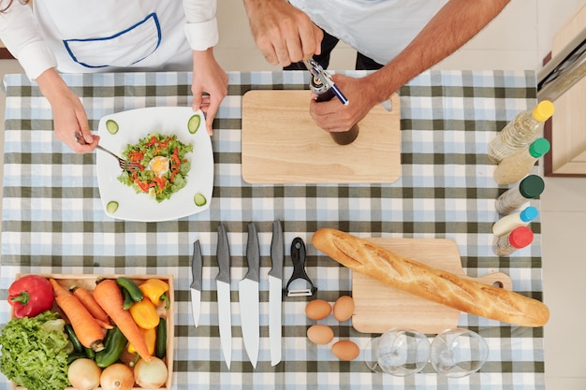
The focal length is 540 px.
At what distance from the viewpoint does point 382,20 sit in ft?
4.26

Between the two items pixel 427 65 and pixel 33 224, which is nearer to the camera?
pixel 427 65

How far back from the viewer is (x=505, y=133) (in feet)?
3.94

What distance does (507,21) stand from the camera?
211cm

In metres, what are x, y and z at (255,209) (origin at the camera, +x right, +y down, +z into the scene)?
(-0.09, 0.03, 1.28)

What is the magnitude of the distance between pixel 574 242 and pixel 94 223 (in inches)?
67.0

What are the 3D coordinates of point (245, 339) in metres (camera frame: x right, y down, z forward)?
(-0.11, 0.33, 1.24)

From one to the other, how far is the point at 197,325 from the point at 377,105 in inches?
25.8

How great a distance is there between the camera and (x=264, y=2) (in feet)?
3.28

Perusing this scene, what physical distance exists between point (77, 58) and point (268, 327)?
774mm

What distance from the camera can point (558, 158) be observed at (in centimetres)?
194

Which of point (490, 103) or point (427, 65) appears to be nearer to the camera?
point (427, 65)

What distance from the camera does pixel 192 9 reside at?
1.17m

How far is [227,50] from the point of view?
211cm

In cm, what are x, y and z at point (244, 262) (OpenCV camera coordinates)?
(-11, 16, 127)

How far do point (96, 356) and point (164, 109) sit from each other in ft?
1.86

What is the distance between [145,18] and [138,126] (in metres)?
0.24

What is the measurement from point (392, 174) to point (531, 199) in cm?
33

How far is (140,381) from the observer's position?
114cm

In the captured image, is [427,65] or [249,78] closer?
[427,65]

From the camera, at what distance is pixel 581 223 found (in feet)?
6.70
